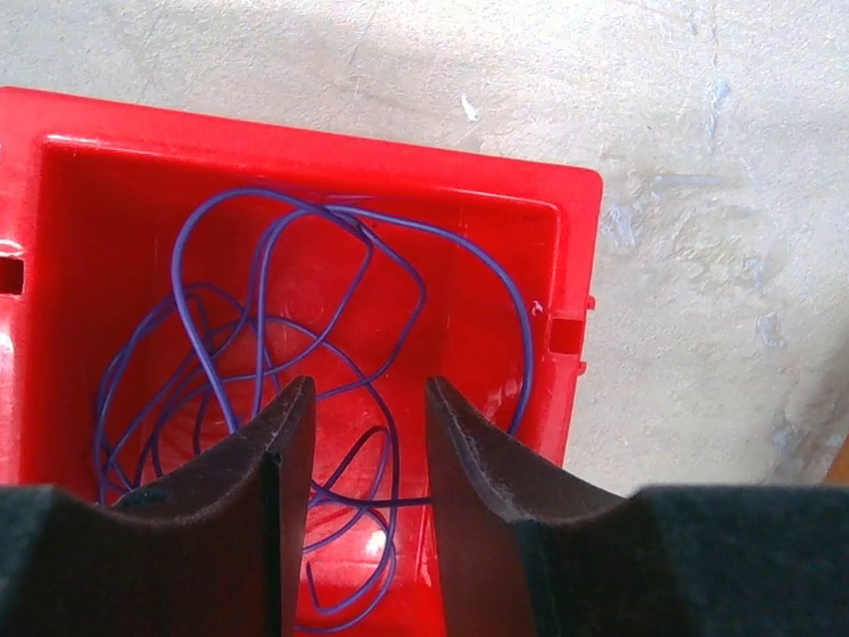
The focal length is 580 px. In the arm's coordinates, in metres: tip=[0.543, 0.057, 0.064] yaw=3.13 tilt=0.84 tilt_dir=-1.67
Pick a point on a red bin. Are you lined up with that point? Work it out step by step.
Red bin: at (41, 239)
Where the gripper would land if it went straight down: (358, 365)
Gap right in the picture ≈ -0.065 m
Gap up in the picture ≈ 0.034 m
Picture right, in the arm's axes = (cos(yaw), sin(yaw)) = (cos(3.13), sin(3.13)) = (-1.000, 0.012)
Picture up, in the arm's axes = (-sin(yaw), cos(yaw)) = (-0.012, -1.000)
Move = gap right × picture right + gap up × picture up = -0.065 × (-1.000, 0.012) + 0.034 × (-0.012, -1.000) = (0.065, -0.035) m
Target = tip + move = (0.543, 0.057) + (0.065, -0.035) = (0.608, 0.022) m
Distance to move = √(0.065² + (-0.035)²) = 0.074 m
Lined up (within 0.02 m)? 0.074 ≥ 0.02, so no
